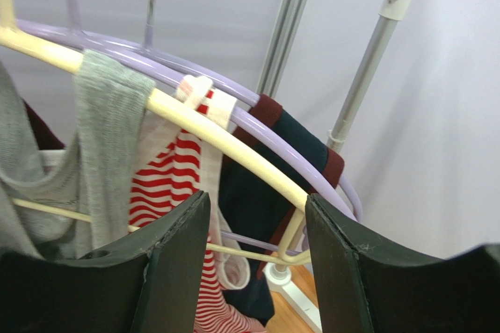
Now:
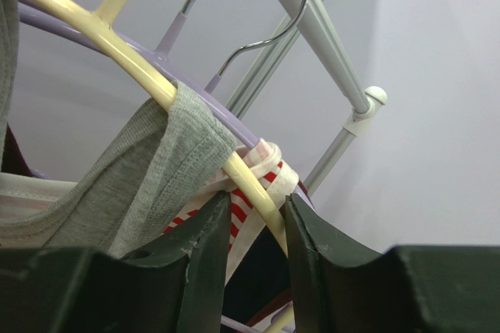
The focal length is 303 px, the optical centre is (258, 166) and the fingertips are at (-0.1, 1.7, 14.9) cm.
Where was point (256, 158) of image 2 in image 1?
[183, 95]
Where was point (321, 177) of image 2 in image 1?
[367, 78]
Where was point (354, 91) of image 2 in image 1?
out of view
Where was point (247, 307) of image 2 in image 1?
[263, 224]
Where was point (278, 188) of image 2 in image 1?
[214, 118]
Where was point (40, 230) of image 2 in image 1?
[60, 185]
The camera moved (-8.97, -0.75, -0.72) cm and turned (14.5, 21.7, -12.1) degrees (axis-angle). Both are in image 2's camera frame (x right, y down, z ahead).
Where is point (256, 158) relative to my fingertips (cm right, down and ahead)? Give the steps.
Same point in image 1: (183, 95)
Lens distortion: small
Corrected for the turn = (183, 95) rotated by (-14.5, -21.7, 12.1) degrees = (59, 138)
Parallax in x = 59 − 256 = -197 px
Pixels from centre = 59 − 258 = -199 px
Depth = (focal length × move right − pixels from centre × move ahead) ÷ parallax = (303 × (-8.97) − (-199) × (-0.72)) ÷ (-197) = (-2717.91 − 143.28) ÷ (-197) = -2861.19 ÷ (-197) = 14.5 cm
Right of the camera = (x − centre x) × depth ÷ focal length = (256 − 258) × 14.5 ÷ 303 = -0.1 cm
Down from the camera = (y − centre y) × depth ÷ focal length = (158 − 166) × 14.5 ÷ 303 = -0.4 cm
Offset = (right, down, depth) − fingertips = (-0.1, -0.4, 14.5) − (-0.1, 1.7, 14.9) = (0.0, -2.1, -0.4) cm
Is that point where the fingertips would close? maybe
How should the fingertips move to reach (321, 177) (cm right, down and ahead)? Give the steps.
Same point in image 1: (367, 78)
Lens distortion: small
Corrected for the turn = (367, 78) rotated by (-14.5, -21.7, 12.1) degrees = (253, 171)
Parallax in x = 253 − 321 = -68 px
Pixels from centre = 253 − 258 = -5 px
Depth = (focal length × move right − pixels from centre × move ahead) ÷ parallax = (303 × (-8.97) − (-5) × (-0.72)) ÷ (-68) = (-2717.91 − 3.6) ÷ (-68) = -2721.51 ÷ (-68) = 40.0 cm
Right of the camera = (x − centre x) × depth ÷ focal length = (321 − 258) × 40.0 ÷ 303 = 8.3 cm
Down from the camera = (y − centre y) × depth ÷ focal length = (177 − 166) × 40.0 ÷ 303 = 1.5 cm
Offset = (right, down, depth) − fingertips = (8.3, 1.5, 40.0) − (-0.1, 1.7, 14.9) = (8.4, -0.2, 25.1) cm
Is that point where the fingertips would close? no
